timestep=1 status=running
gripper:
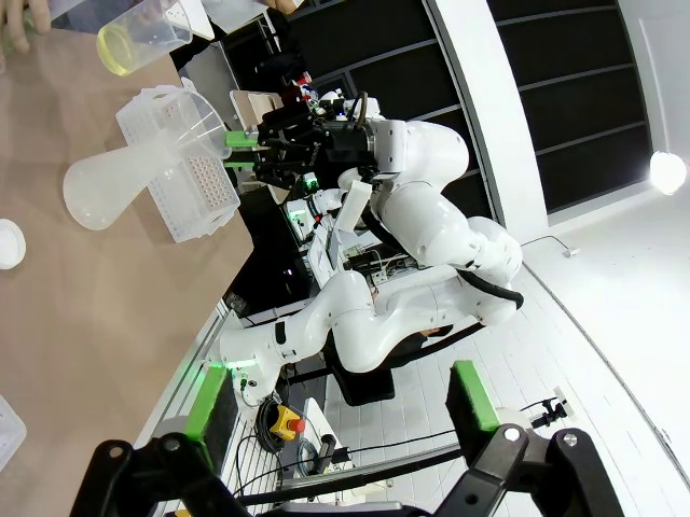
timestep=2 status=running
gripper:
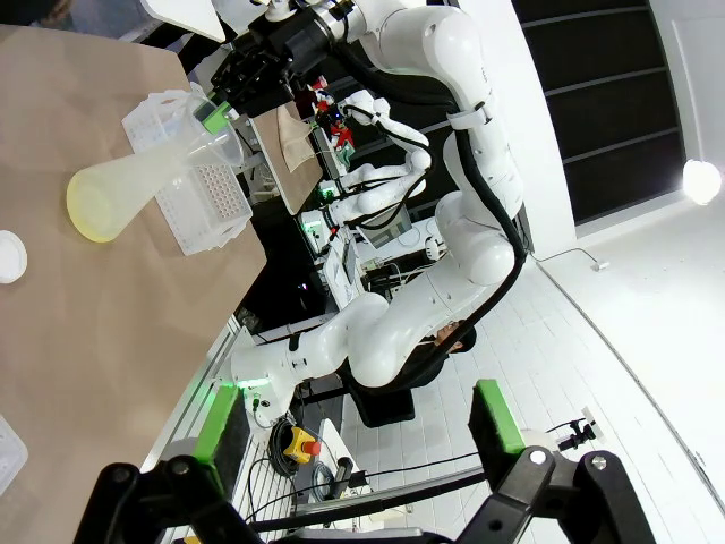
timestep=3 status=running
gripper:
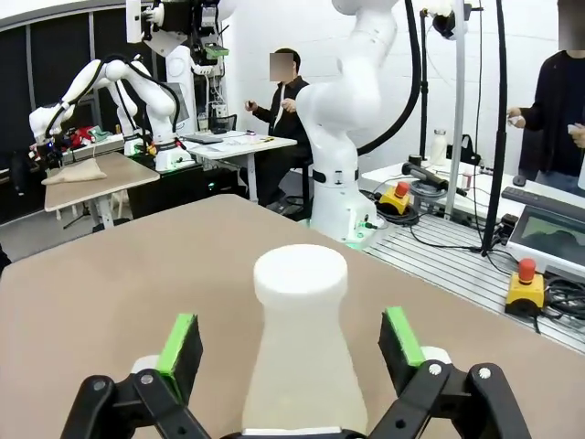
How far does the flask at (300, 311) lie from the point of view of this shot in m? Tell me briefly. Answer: The camera is 0.16 m from the flask at (300, 311).
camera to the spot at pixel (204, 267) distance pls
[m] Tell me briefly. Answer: Close to 0.51 m.
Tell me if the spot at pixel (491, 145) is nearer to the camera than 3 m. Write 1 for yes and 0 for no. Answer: 1
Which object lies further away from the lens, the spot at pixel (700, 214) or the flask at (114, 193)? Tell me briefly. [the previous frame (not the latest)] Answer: The spot at pixel (700, 214), I'd say.
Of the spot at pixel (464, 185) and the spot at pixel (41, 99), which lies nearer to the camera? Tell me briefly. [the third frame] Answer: Closer: the spot at pixel (464, 185)
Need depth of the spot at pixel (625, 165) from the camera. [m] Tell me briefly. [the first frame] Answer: About 4.42 m.
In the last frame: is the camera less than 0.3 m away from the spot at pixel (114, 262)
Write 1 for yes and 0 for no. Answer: 0
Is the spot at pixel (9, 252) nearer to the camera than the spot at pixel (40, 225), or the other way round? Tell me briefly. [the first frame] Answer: It looks like the spot at pixel (9, 252) is nearer.
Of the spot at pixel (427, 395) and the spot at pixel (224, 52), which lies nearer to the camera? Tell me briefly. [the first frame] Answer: The spot at pixel (427, 395), it seems.
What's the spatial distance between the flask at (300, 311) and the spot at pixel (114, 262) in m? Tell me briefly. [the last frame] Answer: The distance is about 0.49 m.
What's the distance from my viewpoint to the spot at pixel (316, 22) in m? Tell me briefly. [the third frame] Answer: About 2.94 m.
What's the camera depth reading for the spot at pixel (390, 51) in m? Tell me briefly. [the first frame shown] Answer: I'd estimate 4.35 m.
